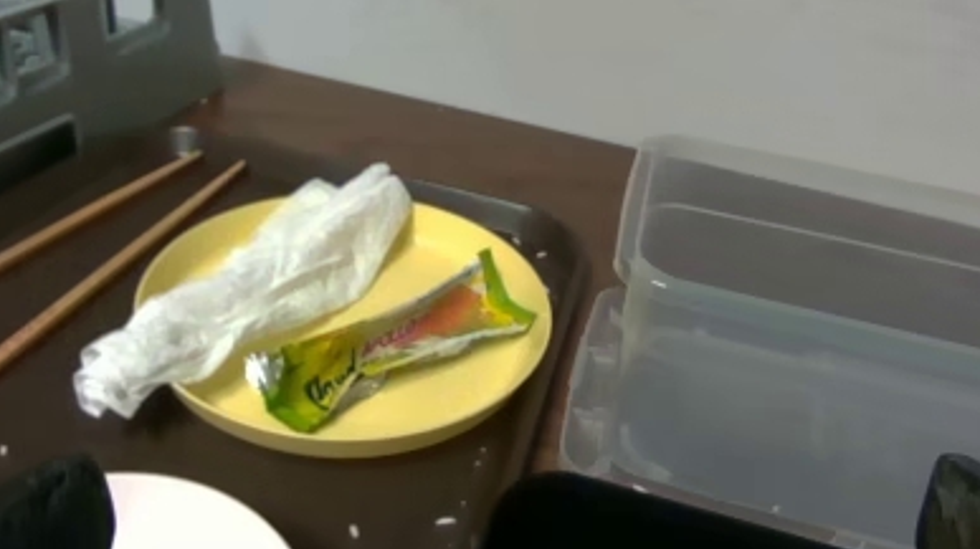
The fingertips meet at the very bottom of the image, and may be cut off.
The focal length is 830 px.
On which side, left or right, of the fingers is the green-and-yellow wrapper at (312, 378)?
left
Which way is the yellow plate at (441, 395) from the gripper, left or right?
left
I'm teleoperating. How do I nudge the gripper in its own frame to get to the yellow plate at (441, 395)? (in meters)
0.028 m to the left, 0.142 m down, 0.218 m forward
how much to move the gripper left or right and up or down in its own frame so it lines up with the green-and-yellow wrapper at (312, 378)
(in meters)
0.079 m to the left, 0.125 m down
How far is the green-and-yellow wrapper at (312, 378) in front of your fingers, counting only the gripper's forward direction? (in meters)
0.205 m
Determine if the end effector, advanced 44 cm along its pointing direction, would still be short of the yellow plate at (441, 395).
no
